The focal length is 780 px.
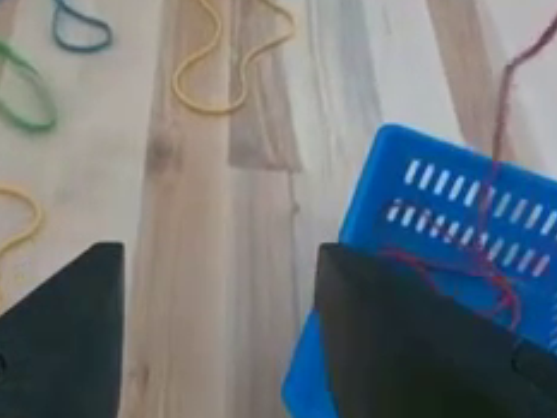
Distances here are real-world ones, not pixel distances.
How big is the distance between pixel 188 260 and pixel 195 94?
113 mm

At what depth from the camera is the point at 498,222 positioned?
38.4 cm

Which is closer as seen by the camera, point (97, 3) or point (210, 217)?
point (210, 217)

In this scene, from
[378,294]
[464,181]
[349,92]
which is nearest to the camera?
[378,294]

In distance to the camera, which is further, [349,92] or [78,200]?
[349,92]

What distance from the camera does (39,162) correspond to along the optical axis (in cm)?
39.1

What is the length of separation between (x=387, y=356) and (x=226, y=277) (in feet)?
0.946

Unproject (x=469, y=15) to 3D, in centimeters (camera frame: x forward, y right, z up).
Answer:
(53.2, 12.4, 12.8)

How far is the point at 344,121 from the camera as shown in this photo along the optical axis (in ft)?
1.476

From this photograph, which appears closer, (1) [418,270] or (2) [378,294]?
(2) [378,294]

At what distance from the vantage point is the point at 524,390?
0.233ft

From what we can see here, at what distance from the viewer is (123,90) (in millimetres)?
432

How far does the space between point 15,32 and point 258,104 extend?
0.152 meters

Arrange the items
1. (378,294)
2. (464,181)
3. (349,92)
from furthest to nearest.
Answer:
(349,92), (464,181), (378,294)

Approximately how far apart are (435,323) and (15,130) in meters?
0.356

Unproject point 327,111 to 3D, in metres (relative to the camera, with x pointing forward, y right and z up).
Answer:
(0.453, 0.026, 0.056)

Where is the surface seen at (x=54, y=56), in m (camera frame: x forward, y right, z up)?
(0.438, -0.131, 0.089)

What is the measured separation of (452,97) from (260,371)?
0.219 metres

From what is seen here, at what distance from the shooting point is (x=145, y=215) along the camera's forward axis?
1.262 feet

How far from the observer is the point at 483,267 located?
0.397m

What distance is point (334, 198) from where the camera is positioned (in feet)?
1.361

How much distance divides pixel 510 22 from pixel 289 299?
27.5 cm

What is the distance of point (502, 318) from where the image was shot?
38.6 centimetres
